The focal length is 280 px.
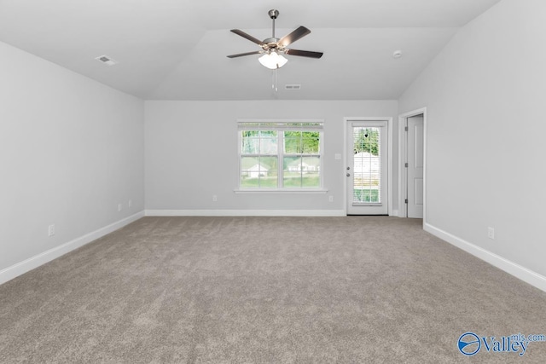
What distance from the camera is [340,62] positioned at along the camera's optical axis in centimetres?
458

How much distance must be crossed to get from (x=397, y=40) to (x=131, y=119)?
4.65 meters

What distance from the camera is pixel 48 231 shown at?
328 centimetres

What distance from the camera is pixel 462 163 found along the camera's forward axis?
3689 millimetres

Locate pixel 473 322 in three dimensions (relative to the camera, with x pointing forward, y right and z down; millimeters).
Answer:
(1977, 1420, 995)

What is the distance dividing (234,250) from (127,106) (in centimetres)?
339

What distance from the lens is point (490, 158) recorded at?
319cm

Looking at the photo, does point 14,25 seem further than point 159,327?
Yes

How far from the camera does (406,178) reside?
18.5ft

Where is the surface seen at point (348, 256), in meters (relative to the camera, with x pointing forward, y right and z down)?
(3.41, 0.92, 0.90)

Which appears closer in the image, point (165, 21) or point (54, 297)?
point (54, 297)

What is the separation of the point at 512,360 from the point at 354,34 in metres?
3.87

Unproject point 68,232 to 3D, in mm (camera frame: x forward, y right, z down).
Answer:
(3609, -2638, 650)

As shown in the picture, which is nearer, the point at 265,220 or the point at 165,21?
the point at 165,21

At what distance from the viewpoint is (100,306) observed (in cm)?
221

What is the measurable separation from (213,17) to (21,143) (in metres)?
2.54

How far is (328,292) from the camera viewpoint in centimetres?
244

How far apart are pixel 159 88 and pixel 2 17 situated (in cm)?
282

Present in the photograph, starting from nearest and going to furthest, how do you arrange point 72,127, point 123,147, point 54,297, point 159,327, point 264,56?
1. point 159,327
2. point 54,297
3. point 264,56
4. point 72,127
5. point 123,147

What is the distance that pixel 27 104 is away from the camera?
2984 millimetres

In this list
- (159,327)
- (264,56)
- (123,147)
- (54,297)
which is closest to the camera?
(159,327)

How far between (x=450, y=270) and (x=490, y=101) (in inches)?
77.3

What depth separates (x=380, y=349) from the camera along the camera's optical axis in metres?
1.70
